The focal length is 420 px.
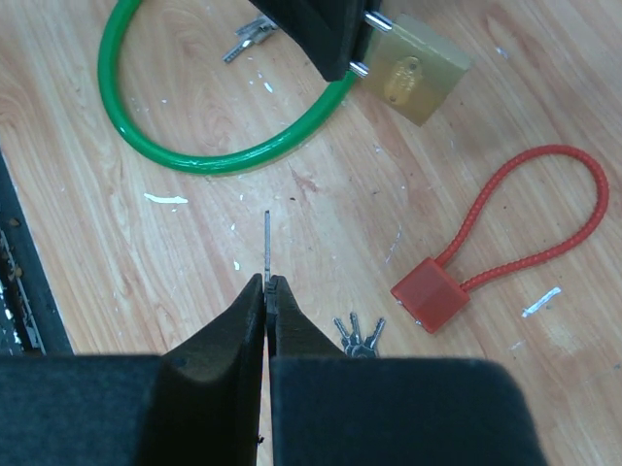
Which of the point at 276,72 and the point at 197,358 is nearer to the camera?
the point at 197,358

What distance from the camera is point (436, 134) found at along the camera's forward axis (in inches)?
10.61

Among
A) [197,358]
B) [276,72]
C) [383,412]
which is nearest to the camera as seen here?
[383,412]

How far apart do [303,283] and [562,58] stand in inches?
8.36

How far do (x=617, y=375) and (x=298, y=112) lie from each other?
245 mm

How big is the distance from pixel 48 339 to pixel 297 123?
24.8 centimetres

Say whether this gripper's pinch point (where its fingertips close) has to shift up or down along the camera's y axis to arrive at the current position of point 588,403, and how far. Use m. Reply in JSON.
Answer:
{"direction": "down", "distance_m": 0.077}

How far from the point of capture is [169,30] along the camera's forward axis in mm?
306

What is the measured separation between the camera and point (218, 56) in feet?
0.976

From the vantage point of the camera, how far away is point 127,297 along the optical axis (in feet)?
0.945

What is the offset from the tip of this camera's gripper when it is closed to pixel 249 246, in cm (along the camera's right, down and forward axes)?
(-2.7, -1.0, 13.1)

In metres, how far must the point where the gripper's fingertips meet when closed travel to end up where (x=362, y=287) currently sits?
0.128

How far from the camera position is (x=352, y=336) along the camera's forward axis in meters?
0.263

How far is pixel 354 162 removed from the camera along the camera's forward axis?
275 mm

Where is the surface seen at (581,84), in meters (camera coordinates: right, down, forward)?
(0.164, -0.090, 0.260)

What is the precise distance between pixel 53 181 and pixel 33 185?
0.060 ft

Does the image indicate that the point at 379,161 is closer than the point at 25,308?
Yes

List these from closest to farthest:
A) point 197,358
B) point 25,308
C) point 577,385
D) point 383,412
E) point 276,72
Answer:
point 383,412, point 197,358, point 577,385, point 276,72, point 25,308

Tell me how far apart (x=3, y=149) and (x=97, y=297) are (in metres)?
0.148

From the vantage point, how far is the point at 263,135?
286 millimetres

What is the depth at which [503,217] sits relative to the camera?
259 millimetres

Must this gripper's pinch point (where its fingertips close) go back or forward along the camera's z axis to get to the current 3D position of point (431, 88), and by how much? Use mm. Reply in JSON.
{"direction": "forward", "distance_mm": 49}

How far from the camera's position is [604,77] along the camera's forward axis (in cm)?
25.9

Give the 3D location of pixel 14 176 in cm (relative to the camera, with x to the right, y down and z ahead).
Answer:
(-23.3, -4.5, 31.3)

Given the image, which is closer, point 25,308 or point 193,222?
point 193,222

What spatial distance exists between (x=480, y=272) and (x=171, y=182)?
21.3cm

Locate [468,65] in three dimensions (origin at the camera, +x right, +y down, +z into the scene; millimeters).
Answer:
(68, -72, 183)
